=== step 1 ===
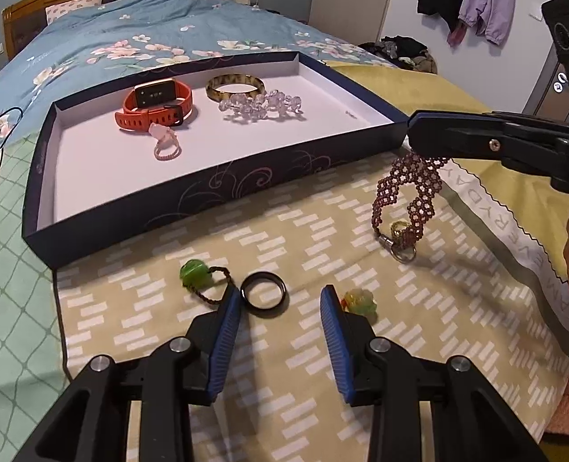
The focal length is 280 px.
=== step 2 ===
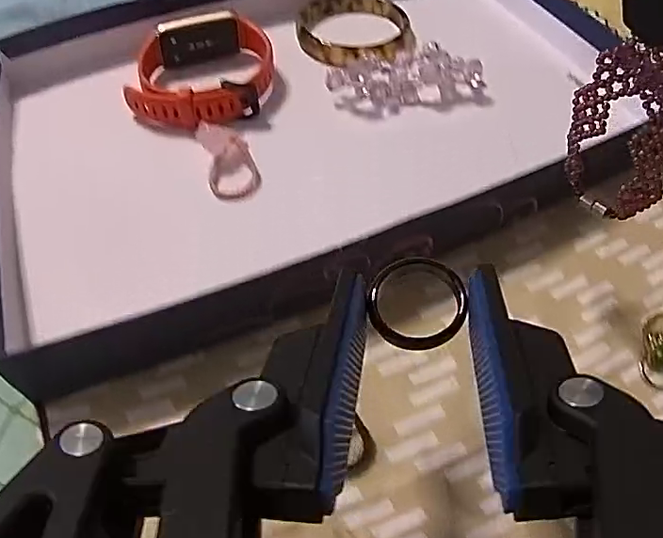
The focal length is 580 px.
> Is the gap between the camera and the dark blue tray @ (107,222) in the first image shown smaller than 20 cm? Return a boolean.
True
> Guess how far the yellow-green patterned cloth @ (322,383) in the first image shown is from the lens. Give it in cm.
Approximately 10.9 cm.
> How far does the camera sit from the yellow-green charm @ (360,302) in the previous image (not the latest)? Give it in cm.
Estimated at 12.6 cm.
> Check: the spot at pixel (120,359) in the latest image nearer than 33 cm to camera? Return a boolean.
True
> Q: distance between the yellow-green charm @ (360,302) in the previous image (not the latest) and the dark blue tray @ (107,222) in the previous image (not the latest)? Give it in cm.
They're about 13.4 cm apart.
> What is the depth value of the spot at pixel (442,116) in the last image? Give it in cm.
It's 25.8 cm away.
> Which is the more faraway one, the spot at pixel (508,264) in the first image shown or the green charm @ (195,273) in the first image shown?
The farther one is the spot at pixel (508,264) in the first image shown.
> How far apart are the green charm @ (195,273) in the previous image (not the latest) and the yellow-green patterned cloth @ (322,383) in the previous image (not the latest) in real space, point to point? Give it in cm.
Approximately 7.8 cm.
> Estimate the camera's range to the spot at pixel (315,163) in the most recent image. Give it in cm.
Looks like 24.0 cm.
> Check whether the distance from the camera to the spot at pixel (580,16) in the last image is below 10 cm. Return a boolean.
False
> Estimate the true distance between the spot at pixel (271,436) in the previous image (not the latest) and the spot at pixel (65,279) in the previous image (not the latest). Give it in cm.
That's roughly 13.4 cm.
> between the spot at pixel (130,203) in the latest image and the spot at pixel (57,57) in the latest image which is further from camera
The spot at pixel (57,57) in the latest image is the more distant one.
